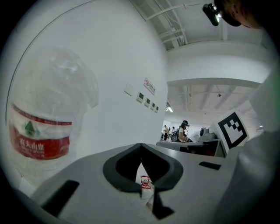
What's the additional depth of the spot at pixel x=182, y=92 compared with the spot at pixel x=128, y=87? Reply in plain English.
The spot at pixel x=182, y=92 is farther from the camera than the spot at pixel x=128, y=87 by 2.66 m.
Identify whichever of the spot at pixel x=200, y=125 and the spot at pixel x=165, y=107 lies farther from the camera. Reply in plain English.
Between the spot at pixel x=200, y=125 and the spot at pixel x=165, y=107, the more distant from the lens is the spot at pixel x=200, y=125.
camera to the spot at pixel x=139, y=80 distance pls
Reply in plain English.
In this image, the depth of the spot at pixel x=139, y=80 is roughly 0.62 m.
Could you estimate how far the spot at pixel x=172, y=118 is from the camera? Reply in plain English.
The depth of the spot at pixel x=172, y=118 is 5.47 m.
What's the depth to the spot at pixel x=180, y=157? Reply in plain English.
The depth of the spot at pixel x=180, y=157 is 0.06 m.
